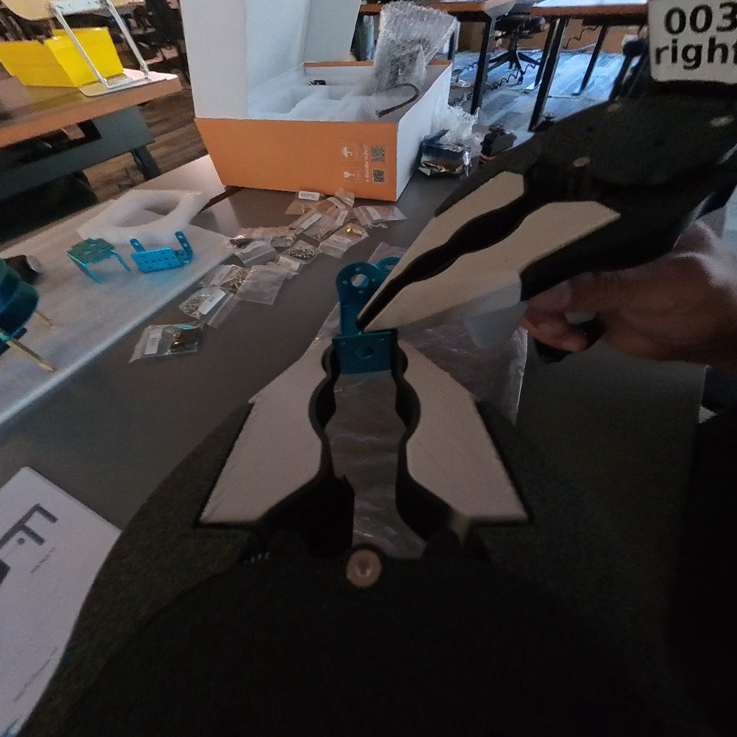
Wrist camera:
Estimate the camera's range to the dark grey worktop at x=159, y=399.
A. 2.6 cm
B. 5.5 cm
C. 11.8 cm
D. 25.0 cm
=> D.
Compute the norm of the vector from the surface at x=698, y=279 to the dark grey worktop at x=159, y=399.
A. 16.1 cm
B. 11.1 cm
C. 33.9 cm
D. 23.4 cm
=> C.
Could you estimate how far the orange-and-white cardboard box at x=303, y=155 is from the camera?
A. 12.3 cm
B. 22.4 cm
C. 40.7 cm
=> C.
How far back from the surface at x=698, y=279 is the surface at x=66, y=397 along the optical axis?
A. 12.4 cm
B. 26.6 cm
C. 5.7 cm
D. 57.3 cm
=> A.
Of the blue anodised metal bracket at x=361, y=353 and the surface at x=659, y=433, which lies nearer to the camera?
A. the blue anodised metal bracket at x=361, y=353
B. the surface at x=659, y=433
=> A.
The surface at x=18, y=412 — depth?
A. 12.0 cm
B. 2.7 cm
C. 5.7 cm
D. 25.1 cm
=> D.
Please estimate how far the surface at x=66, y=397 lies from the surface at x=18, y=412.
A. 1.8 cm
B. 3.6 cm
=> B.
